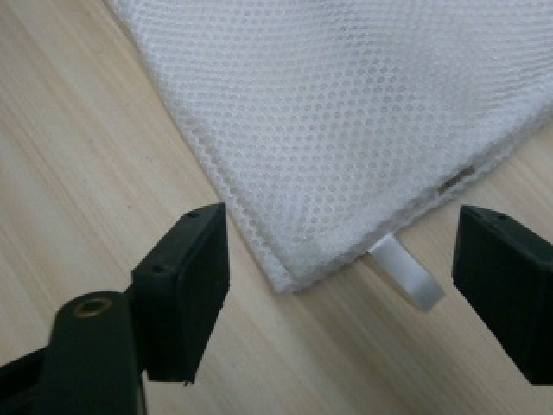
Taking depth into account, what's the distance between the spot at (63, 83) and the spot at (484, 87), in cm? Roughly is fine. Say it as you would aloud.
Eighteen centimetres
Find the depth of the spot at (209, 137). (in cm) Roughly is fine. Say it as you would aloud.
Sixteen centimetres
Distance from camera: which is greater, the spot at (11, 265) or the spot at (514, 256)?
The spot at (11, 265)
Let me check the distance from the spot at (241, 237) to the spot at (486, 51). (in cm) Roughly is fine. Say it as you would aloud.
Thirteen centimetres
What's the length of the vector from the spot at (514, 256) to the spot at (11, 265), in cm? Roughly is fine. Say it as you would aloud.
Eighteen centimetres
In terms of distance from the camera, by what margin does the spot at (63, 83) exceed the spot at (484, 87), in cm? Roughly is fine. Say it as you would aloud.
Three centimetres
